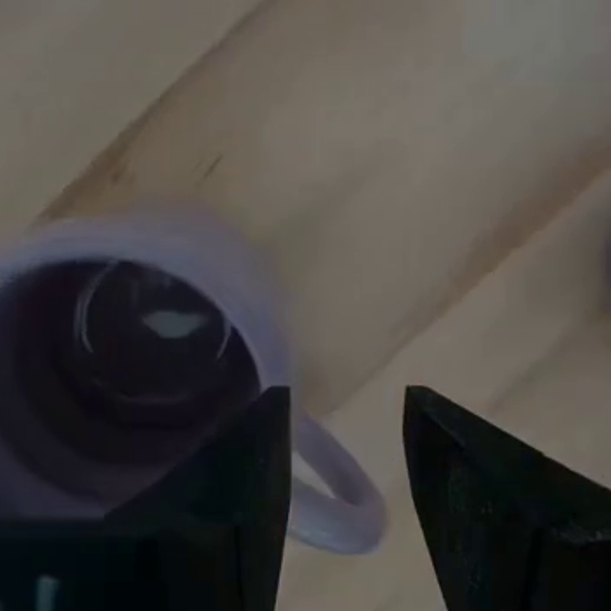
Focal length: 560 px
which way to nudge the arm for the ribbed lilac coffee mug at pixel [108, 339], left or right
Left
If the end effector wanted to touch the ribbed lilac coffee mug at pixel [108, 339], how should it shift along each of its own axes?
8.7 cm left; 2.9 cm down; 10.8 cm forward
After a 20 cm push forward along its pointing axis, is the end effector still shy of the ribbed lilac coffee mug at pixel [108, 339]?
No
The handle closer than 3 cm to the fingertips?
No
